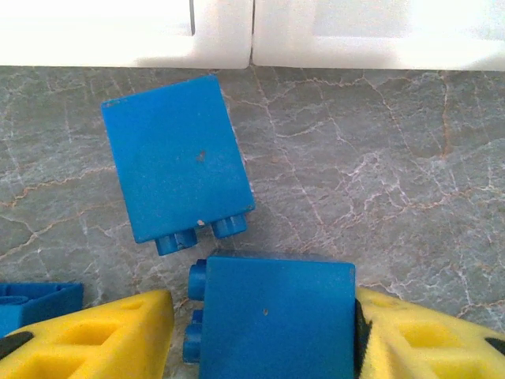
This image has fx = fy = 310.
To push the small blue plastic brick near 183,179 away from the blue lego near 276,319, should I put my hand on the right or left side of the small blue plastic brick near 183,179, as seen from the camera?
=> right
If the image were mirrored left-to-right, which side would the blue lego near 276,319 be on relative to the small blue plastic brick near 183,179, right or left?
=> left
